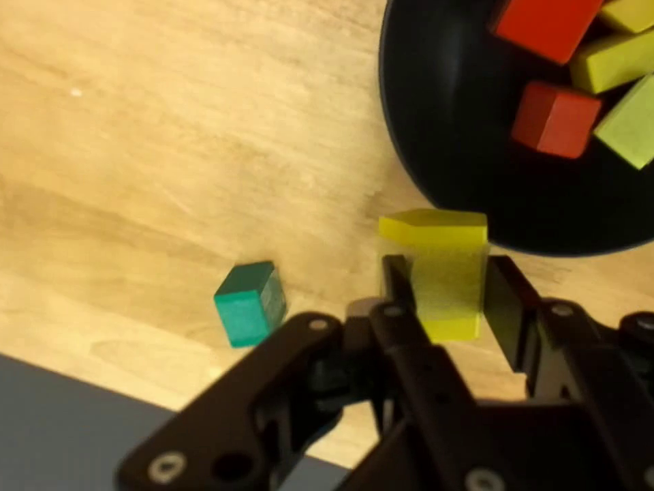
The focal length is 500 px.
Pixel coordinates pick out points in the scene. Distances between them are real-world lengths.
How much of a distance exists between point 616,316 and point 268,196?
0.763 ft

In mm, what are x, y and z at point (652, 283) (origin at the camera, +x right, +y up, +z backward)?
(200, -23, -294)

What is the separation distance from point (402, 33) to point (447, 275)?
11.1cm

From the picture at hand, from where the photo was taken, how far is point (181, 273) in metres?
0.337

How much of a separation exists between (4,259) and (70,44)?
0.513ft

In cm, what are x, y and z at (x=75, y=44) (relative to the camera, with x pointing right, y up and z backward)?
(-13.5, 10.9, -28.3)

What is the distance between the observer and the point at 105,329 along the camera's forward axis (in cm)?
36.5

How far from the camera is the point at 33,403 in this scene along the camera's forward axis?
40.8 cm

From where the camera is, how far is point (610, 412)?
3.15 inches

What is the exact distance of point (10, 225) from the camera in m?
0.339

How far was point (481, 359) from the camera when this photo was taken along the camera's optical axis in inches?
13.17

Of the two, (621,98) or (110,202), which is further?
(110,202)

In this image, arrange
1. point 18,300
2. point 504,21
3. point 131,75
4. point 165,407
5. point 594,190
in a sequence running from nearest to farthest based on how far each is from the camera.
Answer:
point 504,21, point 594,190, point 131,75, point 18,300, point 165,407

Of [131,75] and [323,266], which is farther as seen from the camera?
[323,266]

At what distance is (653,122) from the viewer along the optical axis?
21.6cm

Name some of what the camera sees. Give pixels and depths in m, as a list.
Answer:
- black bowl [471,185]: 0.246 m
- yellow block [434,235]: 0.159 m
- red block [550,28]: 0.209 m

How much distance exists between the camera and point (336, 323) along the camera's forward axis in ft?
0.392

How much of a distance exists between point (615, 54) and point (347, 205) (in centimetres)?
15.7
